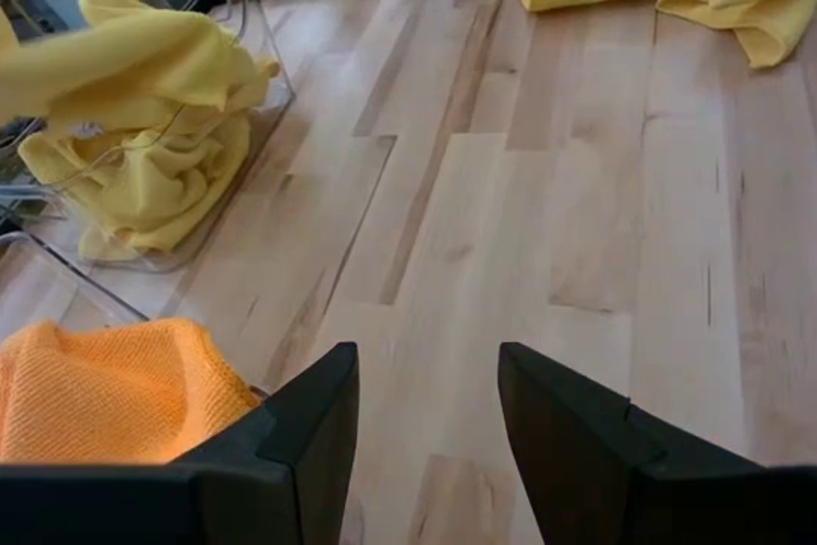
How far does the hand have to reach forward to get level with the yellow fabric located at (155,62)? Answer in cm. Still 28.0 cm.
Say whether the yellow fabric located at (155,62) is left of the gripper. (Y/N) Y.
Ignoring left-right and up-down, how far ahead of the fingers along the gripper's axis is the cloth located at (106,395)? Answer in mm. The cloth located at (106,395) is 63 mm ahead.
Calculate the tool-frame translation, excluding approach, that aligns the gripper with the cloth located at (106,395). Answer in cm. To line the gripper up with the cloth located at (106,395) in its own frame, it should move 11.7 cm to the left and 5.1 cm down.
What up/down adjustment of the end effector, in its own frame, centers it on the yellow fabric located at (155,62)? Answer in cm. The gripper's vertical error to the yellow fabric located at (155,62), expressed in its own frame, is 8.1 cm up.
